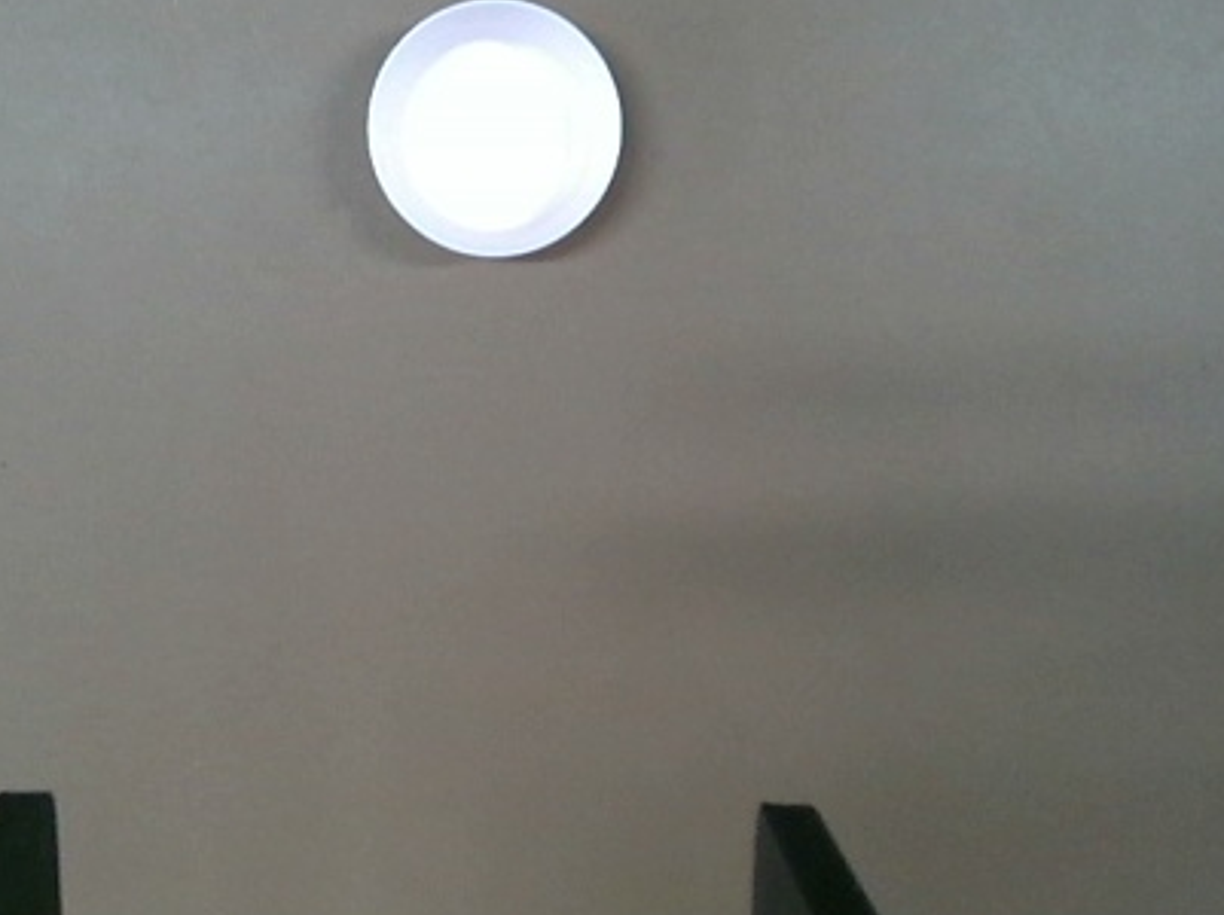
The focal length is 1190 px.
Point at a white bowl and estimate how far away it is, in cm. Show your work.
Position in the image: (496, 108)
Endpoints: (370, 126), (621, 126)
Apparent size = 621 - 370 = 251 px
Physical size ≈ 12.4 cm
Depth = focal length * physical size / apparent size = 1190 * 12.4 / 251 = 58.8 cm
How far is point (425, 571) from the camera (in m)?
0.64
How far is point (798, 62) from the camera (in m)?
0.60
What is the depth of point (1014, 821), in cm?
65.8
